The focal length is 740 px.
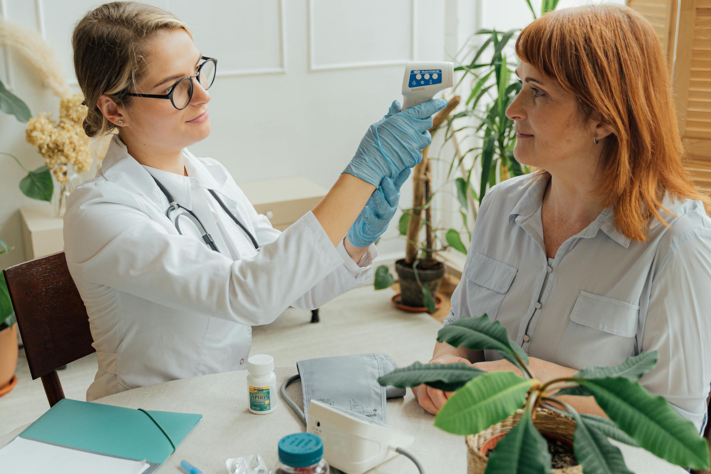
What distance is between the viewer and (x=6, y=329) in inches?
113

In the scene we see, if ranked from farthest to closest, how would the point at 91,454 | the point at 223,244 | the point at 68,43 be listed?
1. the point at 68,43
2. the point at 223,244
3. the point at 91,454

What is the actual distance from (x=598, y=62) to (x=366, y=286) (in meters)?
2.72

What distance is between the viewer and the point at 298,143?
373 cm

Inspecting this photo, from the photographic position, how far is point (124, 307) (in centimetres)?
149

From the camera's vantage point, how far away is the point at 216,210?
1688mm

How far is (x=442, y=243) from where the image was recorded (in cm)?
397

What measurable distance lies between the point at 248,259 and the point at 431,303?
6.87 ft

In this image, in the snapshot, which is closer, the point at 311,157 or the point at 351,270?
the point at 351,270

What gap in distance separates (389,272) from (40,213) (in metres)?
1.55

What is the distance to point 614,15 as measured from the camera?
1.33 m

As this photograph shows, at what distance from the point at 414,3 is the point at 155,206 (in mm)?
2616

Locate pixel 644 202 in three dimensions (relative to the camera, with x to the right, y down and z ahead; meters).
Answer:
(0.54, -0.06, 1.36)

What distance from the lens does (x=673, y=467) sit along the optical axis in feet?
3.52

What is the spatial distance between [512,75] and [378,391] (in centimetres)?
233

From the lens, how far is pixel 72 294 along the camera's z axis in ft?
5.15

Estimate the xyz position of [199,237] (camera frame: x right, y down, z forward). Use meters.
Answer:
(-0.34, 0.00, 1.61)

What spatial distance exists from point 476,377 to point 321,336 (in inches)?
102

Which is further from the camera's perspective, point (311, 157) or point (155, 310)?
point (311, 157)

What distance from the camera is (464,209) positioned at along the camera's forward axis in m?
3.94

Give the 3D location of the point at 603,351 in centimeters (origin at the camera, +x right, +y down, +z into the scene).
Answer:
(45, 21, 134)

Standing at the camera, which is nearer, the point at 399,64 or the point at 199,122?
the point at 199,122

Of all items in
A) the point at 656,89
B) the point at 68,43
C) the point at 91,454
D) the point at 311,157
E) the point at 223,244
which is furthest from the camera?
the point at 311,157
